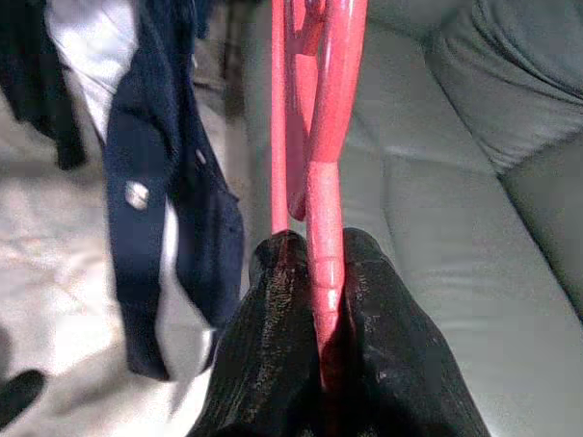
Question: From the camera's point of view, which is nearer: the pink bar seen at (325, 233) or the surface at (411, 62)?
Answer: The pink bar seen at (325, 233).

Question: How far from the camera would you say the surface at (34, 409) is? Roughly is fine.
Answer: 705 millimetres.

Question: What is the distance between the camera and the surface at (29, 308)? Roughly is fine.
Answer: 810 millimetres.

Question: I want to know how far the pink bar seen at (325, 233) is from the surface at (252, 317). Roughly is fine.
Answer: 19 millimetres.

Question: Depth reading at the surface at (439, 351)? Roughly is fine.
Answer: 60 millimetres.

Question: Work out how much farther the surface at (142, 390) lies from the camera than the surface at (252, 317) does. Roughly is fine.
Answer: 702 millimetres.

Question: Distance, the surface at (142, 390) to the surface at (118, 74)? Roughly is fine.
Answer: 701 millimetres.

